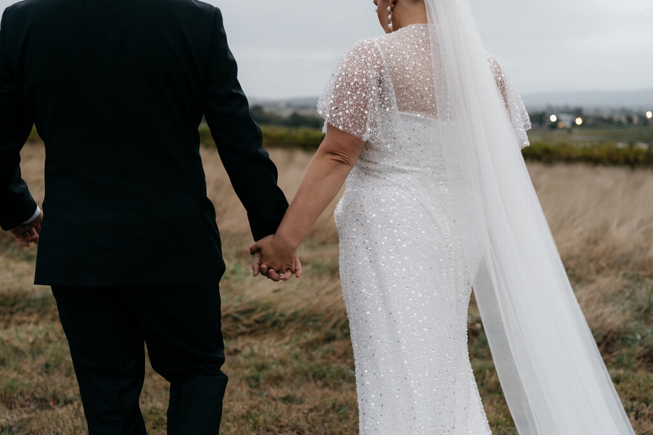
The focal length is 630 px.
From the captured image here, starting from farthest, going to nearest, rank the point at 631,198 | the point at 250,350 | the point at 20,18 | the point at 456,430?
1. the point at 631,198
2. the point at 250,350
3. the point at 456,430
4. the point at 20,18

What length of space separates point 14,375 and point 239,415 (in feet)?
5.03

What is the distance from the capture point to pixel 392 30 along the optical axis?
7.96 ft

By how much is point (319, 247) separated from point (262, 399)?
398 cm

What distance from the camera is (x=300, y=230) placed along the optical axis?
7.94 ft

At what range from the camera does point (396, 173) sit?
236 cm

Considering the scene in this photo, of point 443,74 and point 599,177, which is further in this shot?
point 599,177

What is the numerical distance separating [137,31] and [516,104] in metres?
1.51

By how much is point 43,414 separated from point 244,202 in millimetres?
2066

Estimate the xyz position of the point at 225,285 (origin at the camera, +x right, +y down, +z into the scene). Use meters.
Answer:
(-0.93, 0.63, 5.82)

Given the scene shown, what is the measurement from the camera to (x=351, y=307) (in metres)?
2.47

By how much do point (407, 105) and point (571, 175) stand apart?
945cm

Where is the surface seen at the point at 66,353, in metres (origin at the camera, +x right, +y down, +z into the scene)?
(-1.82, 0.95, 4.38)

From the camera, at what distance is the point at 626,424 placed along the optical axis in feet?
7.94

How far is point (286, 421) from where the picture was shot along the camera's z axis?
354 cm

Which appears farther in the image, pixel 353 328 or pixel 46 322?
pixel 46 322

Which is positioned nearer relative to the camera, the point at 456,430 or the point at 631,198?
the point at 456,430

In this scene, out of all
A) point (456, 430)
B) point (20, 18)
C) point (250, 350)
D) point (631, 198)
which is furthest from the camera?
point (631, 198)

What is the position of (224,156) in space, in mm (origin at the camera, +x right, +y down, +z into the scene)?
(-365, -221, 2257)

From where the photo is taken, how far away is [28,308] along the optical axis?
5.29 metres

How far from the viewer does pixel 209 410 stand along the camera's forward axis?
7.43 ft

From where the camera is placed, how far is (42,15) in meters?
2.00

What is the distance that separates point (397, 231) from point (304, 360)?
2348mm
